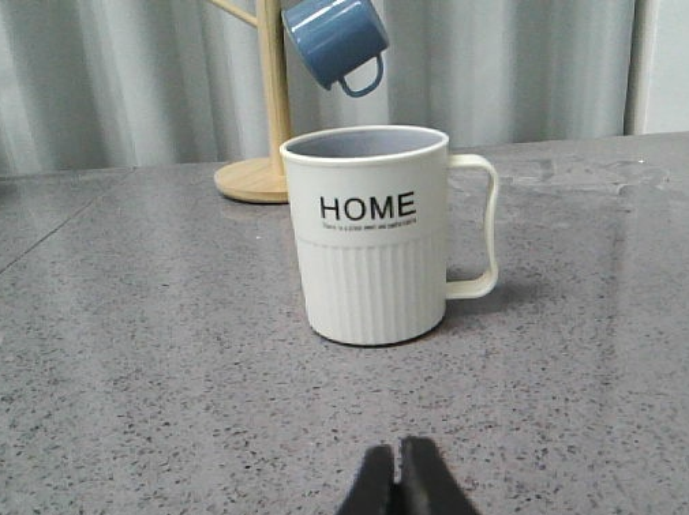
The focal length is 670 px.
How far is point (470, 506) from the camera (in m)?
0.090
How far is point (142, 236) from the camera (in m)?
0.521
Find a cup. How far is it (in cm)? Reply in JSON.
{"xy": [369, 236], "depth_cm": 31.4}
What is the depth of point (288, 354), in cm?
33.8
